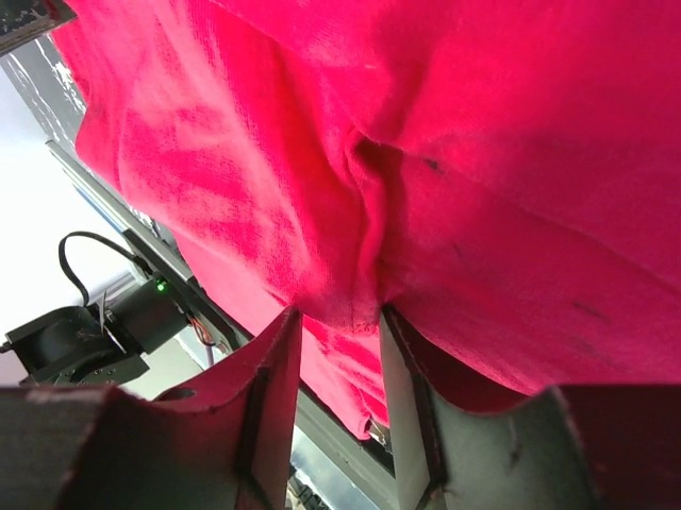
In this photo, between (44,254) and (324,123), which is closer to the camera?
(324,123)

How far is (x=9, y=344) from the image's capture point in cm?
35.2

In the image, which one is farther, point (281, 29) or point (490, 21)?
point (281, 29)

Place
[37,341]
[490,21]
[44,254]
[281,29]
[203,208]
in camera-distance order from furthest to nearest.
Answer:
[44,254] > [37,341] > [203,208] > [281,29] > [490,21]

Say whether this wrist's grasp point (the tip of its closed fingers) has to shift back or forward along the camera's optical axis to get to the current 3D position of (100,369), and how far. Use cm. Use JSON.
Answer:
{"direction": "forward", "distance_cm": 21.8}

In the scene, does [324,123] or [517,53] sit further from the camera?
[324,123]

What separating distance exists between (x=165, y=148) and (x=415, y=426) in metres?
0.131

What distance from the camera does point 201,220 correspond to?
144 millimetres

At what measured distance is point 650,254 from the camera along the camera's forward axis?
0.219 ft

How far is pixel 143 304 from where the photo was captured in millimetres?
409

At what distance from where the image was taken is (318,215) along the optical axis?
113mm

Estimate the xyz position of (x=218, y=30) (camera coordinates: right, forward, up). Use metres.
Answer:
(-0.028, 0.091, 0.051)

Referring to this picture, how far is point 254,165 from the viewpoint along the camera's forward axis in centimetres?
12.3

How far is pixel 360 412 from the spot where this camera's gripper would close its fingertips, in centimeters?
11.0

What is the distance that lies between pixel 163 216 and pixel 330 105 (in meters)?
0.091

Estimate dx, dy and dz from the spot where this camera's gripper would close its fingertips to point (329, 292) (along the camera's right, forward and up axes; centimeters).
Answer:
(-0.3, -2.2, 0.9)

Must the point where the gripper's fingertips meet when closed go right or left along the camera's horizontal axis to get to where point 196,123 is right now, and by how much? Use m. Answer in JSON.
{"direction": "left", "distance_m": 0.048}

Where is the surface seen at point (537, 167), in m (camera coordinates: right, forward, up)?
(0.033, 0.071, 0.016)

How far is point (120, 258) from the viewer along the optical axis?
2.440 feet

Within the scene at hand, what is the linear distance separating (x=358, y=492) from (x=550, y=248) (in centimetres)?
41.2

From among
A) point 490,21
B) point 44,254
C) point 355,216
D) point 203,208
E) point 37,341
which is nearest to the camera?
point 490,21

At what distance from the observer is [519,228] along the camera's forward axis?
0.083 m

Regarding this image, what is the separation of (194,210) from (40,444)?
121 mm

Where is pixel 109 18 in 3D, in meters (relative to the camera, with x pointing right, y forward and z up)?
(-0.088, 0.154, 0.090)

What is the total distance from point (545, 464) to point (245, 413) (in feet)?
0.147

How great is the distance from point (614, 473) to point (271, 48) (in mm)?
98

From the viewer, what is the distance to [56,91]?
1.052ft
